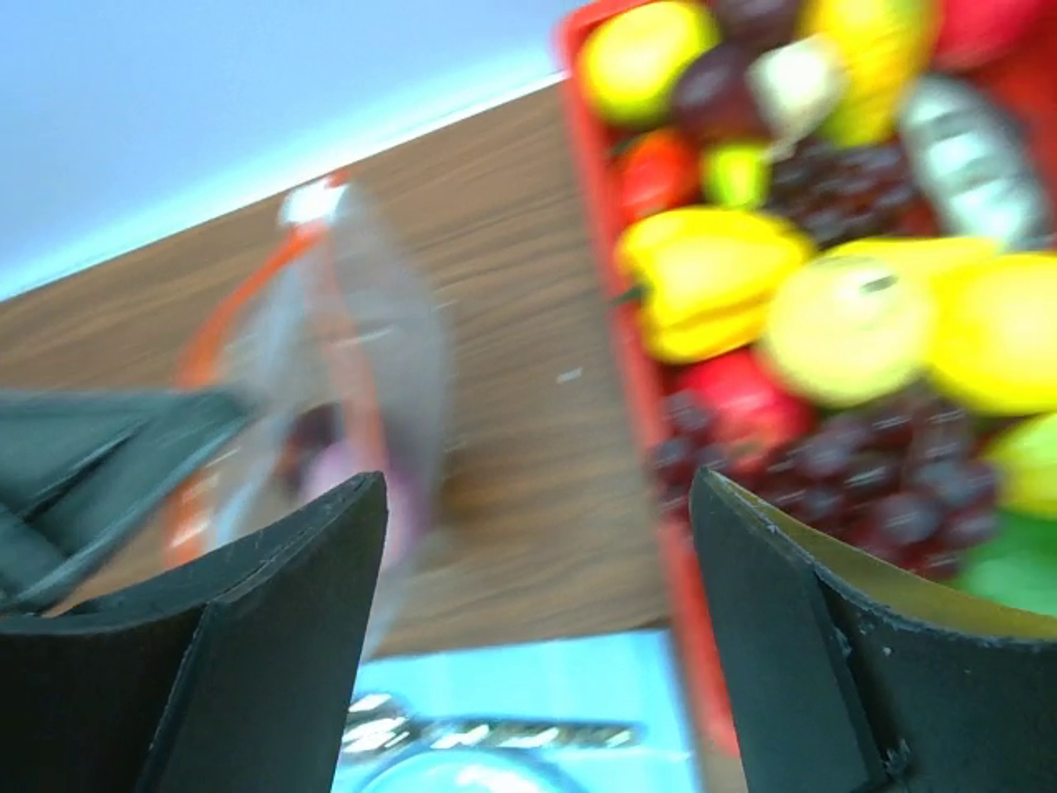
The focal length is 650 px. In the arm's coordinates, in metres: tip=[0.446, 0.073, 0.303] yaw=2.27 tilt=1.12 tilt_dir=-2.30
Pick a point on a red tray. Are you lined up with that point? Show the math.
Red tray: at (1021, 81)
Spot straight below the gripper: (669, 527)
Error right in the picture ≈ 0.222 m
Error up in the picture ≈ 0.258 m
Picture right, in the arm's axes = (cos(yaw), sin(yaw)) = (cos(2.27), sin(2.27)) = (-0.644, 0.765)
Picture up, in the arm's axes = (-sin(yaw), cos(yaw)) = (-0.765, -0.644)
Move = error right × picture right + error up × picture up = 0.222 × (-0.644, 0.765) + 0.258 × (-0.765, -0.644) = (-0.340, 0.004) m
Target = tip + move = (0.446, 0.073) + (-0.340, 0.004) = (0.106, 0.077) m
Length of the move = √((-0.340)² + 0.004²) = 0.340 m
Lined up (within 0.02 m)? 0.340 ≥ 0.02, so no
